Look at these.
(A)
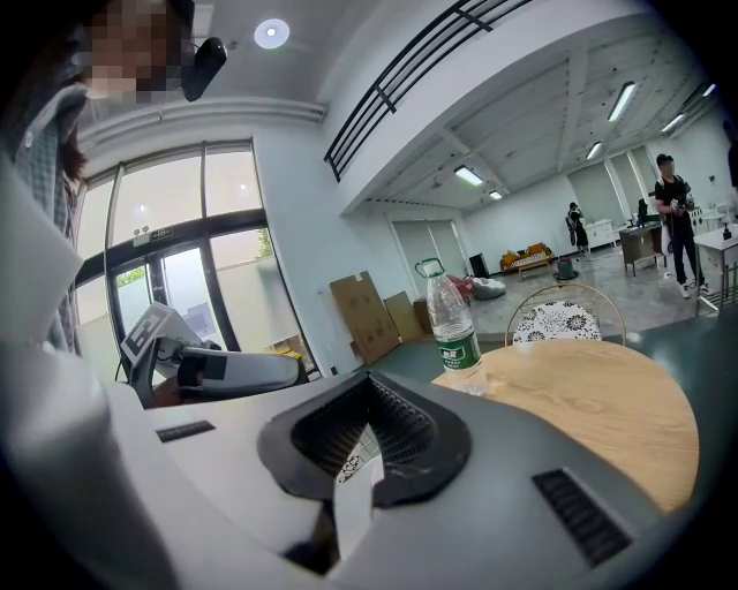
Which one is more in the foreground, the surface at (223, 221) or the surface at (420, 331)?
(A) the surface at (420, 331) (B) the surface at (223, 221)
B
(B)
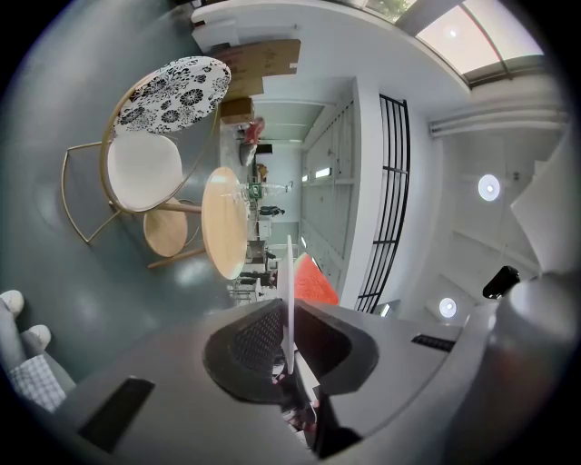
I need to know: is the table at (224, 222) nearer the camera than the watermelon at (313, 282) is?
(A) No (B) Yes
A
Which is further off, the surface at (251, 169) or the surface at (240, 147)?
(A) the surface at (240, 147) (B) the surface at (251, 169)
B
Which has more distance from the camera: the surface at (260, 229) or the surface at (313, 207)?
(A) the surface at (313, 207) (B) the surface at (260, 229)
B
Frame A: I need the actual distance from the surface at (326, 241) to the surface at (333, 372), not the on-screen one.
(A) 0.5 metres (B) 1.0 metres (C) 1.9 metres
C
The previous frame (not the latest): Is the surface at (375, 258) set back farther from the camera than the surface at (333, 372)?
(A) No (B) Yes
B
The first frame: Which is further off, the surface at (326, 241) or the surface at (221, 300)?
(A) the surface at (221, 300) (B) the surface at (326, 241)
B
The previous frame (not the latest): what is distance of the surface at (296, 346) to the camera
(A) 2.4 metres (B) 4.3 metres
A
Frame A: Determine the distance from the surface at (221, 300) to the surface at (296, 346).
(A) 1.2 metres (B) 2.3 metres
A
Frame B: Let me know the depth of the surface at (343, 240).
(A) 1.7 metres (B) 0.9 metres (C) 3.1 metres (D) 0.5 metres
C
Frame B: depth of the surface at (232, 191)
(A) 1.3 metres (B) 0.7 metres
B
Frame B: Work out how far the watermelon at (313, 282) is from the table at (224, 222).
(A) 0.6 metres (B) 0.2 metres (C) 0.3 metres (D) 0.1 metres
A
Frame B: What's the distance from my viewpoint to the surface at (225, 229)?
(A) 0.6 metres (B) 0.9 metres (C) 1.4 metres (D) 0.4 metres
A
